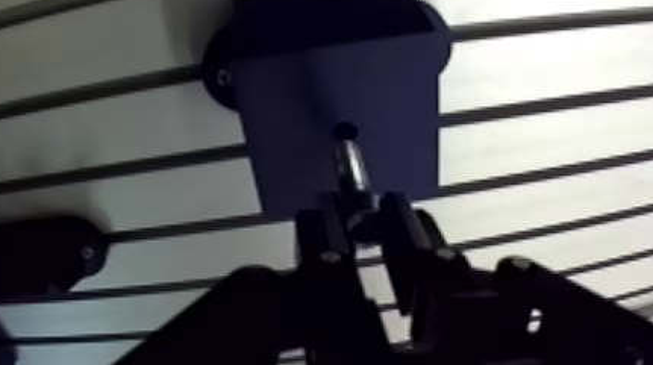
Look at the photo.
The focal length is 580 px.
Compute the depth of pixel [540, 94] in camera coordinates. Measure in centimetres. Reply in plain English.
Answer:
Approximately 30.1cm.
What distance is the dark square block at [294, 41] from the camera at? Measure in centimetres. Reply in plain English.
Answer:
20.3cm.
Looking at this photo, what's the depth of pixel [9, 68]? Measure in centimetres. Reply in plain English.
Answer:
25.8cm, roughly.
